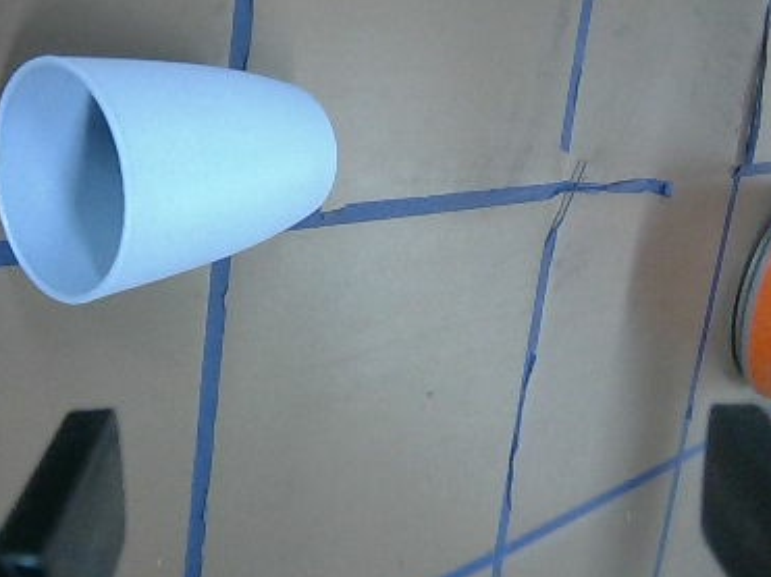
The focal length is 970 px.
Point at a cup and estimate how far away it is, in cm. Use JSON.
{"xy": [165, 179], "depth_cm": 29.2}
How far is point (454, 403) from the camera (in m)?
0.553
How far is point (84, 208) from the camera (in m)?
0.344
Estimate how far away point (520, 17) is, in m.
0.512
